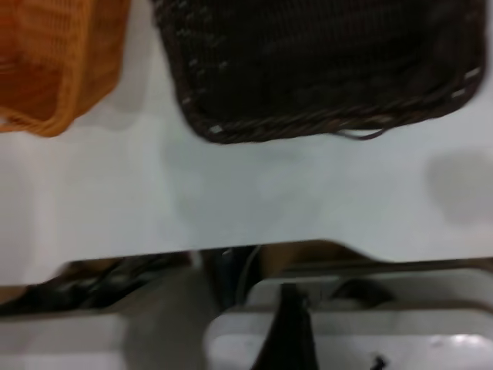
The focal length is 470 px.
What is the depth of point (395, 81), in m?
0.37
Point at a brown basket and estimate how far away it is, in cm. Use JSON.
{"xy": [264, 71], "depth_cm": 41.6}
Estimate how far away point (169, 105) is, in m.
0.48
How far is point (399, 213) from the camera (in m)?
0.39
